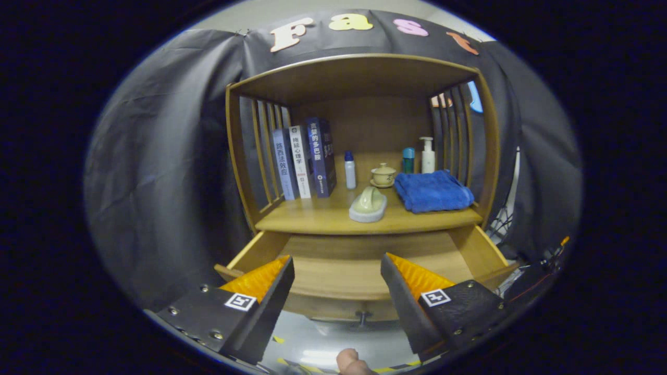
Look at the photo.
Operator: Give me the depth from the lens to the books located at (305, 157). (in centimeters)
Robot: about 48.1cm
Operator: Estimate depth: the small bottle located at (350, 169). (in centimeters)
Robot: about 53.3cm
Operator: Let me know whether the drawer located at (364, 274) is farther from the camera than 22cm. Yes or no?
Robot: yes
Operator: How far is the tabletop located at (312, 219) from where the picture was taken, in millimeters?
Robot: about 390mm
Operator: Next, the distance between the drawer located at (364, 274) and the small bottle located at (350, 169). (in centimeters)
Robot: about 35.2cm
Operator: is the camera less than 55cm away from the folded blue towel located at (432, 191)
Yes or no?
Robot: yes
